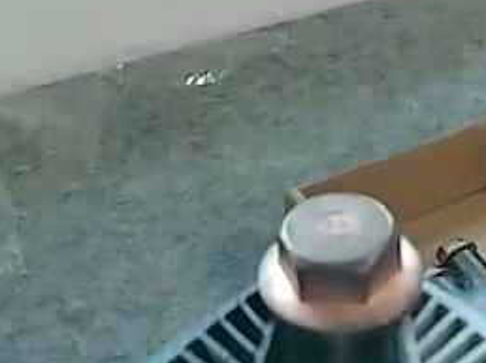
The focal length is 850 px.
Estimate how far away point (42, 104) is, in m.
0.482
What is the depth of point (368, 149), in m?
0.469
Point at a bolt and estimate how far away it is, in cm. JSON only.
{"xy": [341, 247], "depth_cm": 10.9}
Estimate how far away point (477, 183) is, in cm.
43.8
